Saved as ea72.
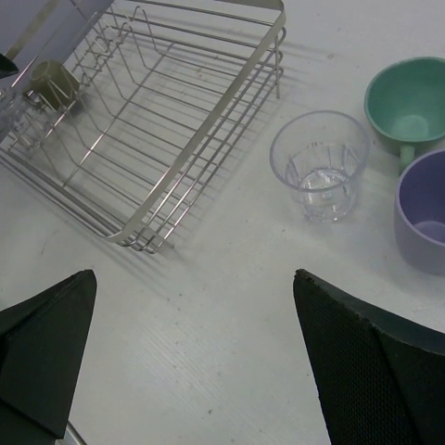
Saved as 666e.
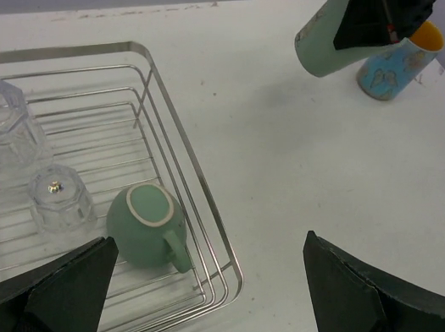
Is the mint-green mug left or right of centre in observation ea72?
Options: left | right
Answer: right
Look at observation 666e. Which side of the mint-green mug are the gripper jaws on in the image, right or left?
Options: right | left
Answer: right
